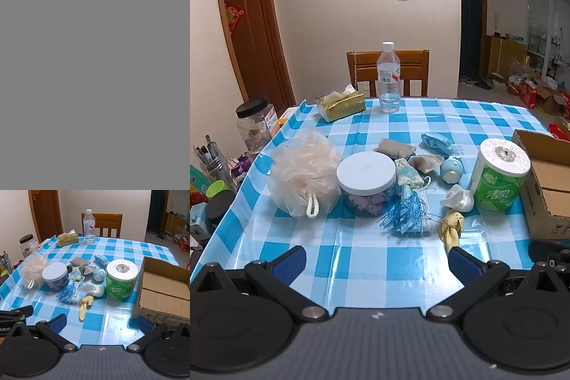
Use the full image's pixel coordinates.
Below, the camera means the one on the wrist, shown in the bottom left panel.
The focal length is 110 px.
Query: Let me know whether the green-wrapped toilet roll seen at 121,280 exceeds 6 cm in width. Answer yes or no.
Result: yes
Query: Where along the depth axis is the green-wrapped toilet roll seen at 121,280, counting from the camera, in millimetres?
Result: Maybe 288 mm.
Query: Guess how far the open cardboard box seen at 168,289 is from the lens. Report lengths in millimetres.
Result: About 370 mm.
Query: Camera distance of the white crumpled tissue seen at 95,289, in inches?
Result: 13.7 in.
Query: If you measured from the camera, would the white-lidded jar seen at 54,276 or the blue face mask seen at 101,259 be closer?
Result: The white-lidded jar is nearer.
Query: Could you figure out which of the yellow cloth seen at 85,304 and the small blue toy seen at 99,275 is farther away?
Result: The small blue toy sits farther back.
